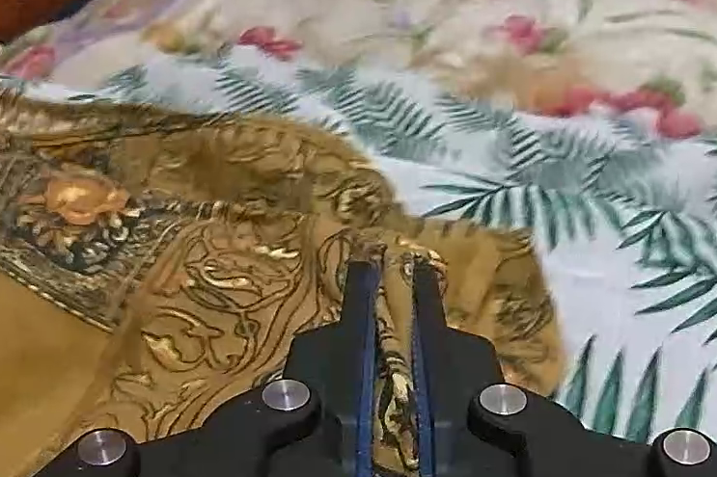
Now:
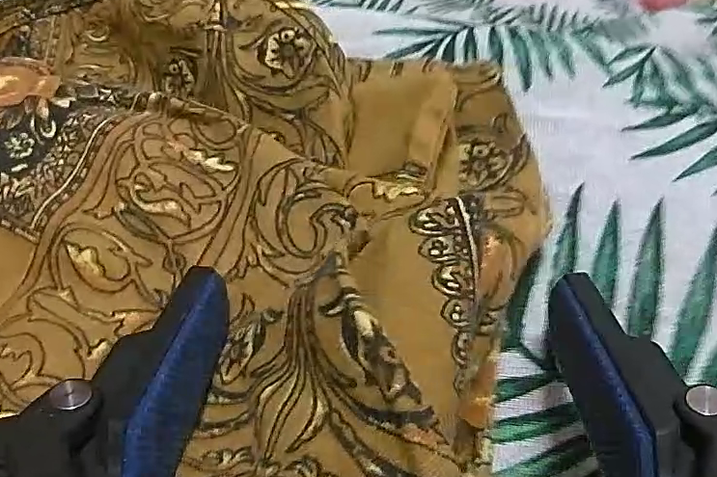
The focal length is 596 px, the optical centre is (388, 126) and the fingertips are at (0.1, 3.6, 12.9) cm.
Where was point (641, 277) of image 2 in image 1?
[636, 414]
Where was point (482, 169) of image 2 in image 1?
[514, 321]
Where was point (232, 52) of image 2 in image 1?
[308, 199]
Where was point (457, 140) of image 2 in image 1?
[495, 295]
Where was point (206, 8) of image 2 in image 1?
[288, 158]
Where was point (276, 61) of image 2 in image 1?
[348, 212]
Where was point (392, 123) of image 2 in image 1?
[443, 276]
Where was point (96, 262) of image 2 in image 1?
[173, 348]
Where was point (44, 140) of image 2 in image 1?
[117, 243]
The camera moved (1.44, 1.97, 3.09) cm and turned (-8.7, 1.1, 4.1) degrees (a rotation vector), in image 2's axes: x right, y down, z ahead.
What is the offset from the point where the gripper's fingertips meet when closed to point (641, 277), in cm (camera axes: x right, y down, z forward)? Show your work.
Same point in image 1: (636, 414)
Lens distortion: too large to triangulate
Depth by eye ≈ 13.6 cm
Right of the camera ≈ 6.3 cm
Down from the camera ≈ 3.8 cm
Offset = (right, down, depth) - fingertips = (6.3, 3.8, 13.6) - (0.1, 3.6, 12.9) = (6.2, 0.2, 0.7) cm
Is that point where the fingertips would close? no
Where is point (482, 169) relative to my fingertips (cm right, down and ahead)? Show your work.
Same point in image 1: (514, 321)
Lens distortion: too large to triangulate
Depth by eye ≈ 14.5 cm
Right of the camera = (x - centre x) · depth / focal length = (482 - 388) · 14.5 / 596 = 2.3 cm
Down from the camera = (y - centre y) · depth / focal length = (169 - 126) · 14.5 / 596 = 1.0 cm
Offset = (right, down, depth) - fingertips = (2.3, 1.0, 14.5) - (0.1, 3.6, 12.9) = (2.2, -2.6, 1.6) cm
Is that point where the fingertips would close? no
